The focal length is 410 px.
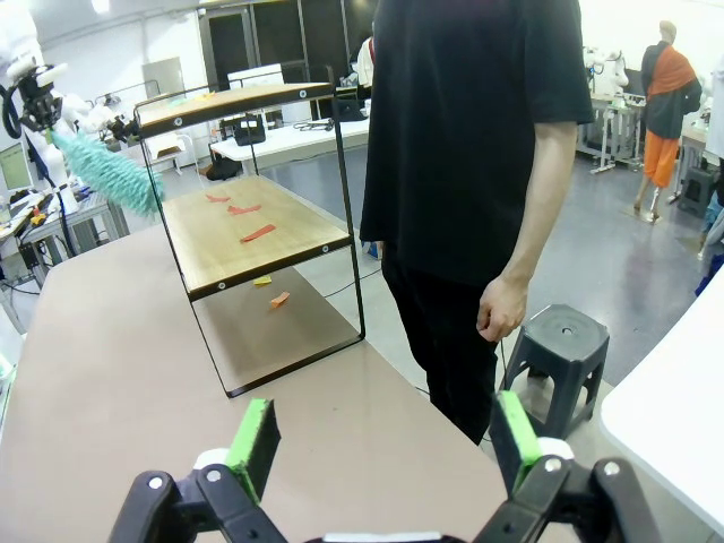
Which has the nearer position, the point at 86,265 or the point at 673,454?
the point at 673,454

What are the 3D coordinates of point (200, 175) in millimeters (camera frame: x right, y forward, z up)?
(-1956, 4536, 1284)

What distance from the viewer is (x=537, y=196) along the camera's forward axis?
50.4 cm

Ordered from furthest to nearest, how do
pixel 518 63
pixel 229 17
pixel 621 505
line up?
pixel 229 17 → pixel 518 63 → pixel 621 505

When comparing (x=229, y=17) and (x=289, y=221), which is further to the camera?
(x=229, y=17)

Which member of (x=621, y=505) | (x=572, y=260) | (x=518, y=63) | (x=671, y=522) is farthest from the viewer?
(x=572, y=260)

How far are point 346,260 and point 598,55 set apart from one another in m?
3.442

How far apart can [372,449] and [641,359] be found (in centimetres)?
158.4

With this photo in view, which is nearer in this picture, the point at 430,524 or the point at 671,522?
the point at 430,524

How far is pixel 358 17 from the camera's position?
6.590 meters

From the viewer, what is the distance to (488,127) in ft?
1.695

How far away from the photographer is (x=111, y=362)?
572mm

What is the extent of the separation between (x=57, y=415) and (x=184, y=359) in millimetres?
235

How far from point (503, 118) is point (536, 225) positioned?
6.04 inches

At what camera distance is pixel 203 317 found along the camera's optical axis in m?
0.660

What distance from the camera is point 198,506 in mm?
88

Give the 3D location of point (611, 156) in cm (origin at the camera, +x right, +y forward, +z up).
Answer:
(260.8, 359.5, 132.3)

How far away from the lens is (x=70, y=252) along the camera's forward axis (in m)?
1.948

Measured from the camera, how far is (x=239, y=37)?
550.0 centimetres

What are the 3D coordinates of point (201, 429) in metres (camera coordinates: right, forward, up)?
(-0.198, 0.452, -0.180)

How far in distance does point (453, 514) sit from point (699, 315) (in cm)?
52.8

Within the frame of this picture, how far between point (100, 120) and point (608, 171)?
4.323m

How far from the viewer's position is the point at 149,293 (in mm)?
752
